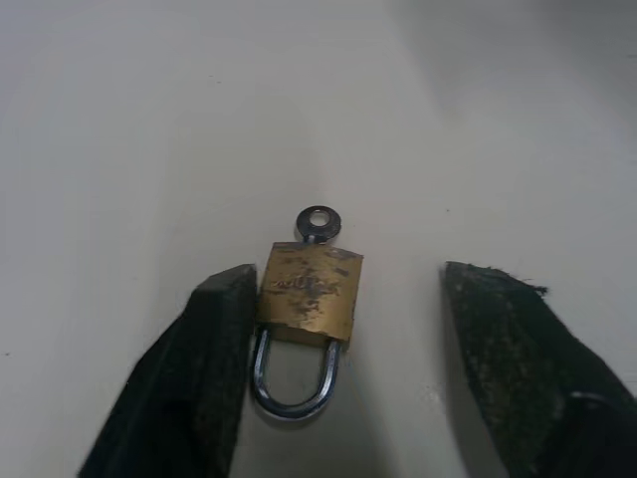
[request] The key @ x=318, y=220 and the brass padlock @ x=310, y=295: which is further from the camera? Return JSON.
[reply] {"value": "key"}
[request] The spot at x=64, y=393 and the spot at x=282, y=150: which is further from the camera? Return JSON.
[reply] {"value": "spot at x=282, y=150"}
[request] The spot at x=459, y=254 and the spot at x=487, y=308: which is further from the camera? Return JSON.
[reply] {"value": "spot at x=459, y=254"}
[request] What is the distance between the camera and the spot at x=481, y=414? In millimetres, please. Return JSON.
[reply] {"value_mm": 84}
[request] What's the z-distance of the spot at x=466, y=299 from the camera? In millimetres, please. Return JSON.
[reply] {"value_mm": 92}
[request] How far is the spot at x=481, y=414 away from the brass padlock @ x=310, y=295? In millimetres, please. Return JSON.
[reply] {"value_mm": 46}
